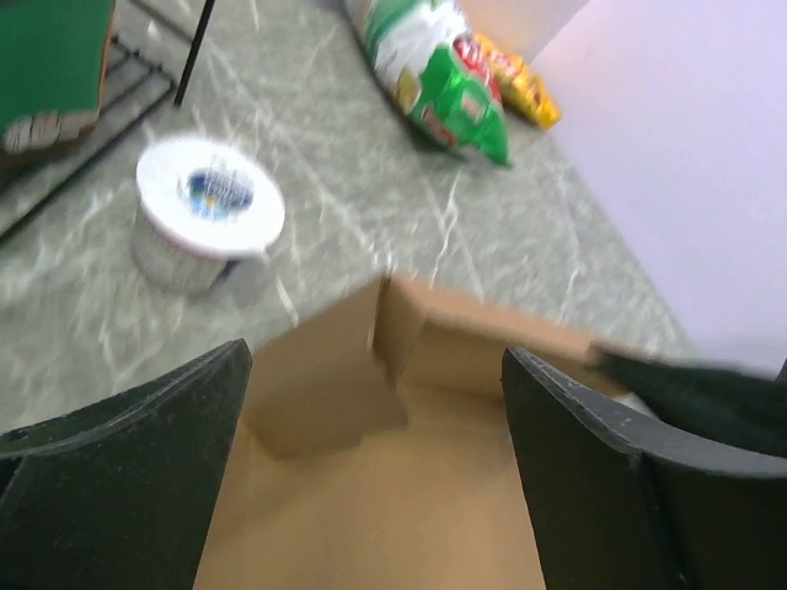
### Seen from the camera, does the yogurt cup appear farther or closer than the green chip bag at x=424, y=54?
Closer.

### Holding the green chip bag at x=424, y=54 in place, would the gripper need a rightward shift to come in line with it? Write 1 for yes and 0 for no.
1

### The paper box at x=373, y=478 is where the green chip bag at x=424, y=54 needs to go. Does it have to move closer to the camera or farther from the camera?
Closer.

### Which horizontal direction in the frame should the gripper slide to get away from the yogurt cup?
Right.

